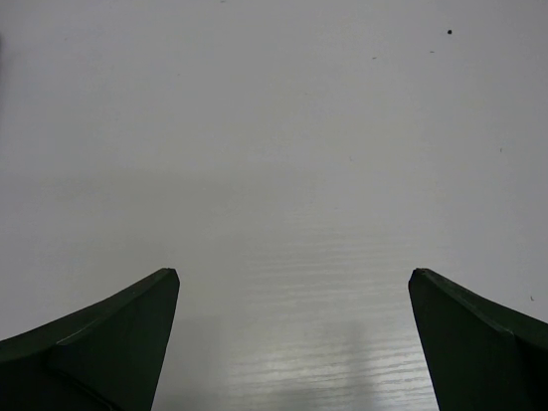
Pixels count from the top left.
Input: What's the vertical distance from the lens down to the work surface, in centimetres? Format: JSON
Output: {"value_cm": 21.3}
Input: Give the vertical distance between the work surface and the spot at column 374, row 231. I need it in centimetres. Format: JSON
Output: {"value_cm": 0.0}
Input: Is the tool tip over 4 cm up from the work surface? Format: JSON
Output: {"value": true}
